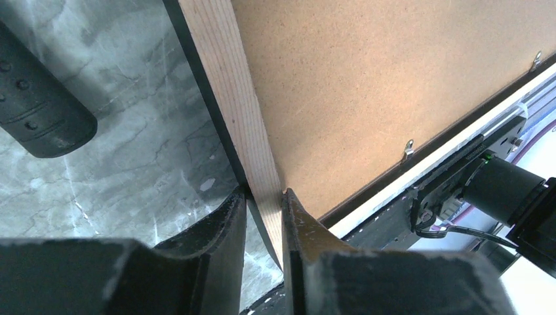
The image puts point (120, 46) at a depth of 9.2 centimetres.
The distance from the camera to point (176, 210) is 13.8 centimetres.
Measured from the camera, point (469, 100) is 22.8 centimetres away.
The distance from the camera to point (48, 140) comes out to 8.0 centimetres.
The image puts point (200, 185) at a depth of 13.8 centimetres.
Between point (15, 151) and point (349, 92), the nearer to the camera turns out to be point (15, 151).
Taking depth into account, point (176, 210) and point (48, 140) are 6.8 centimetres apart.
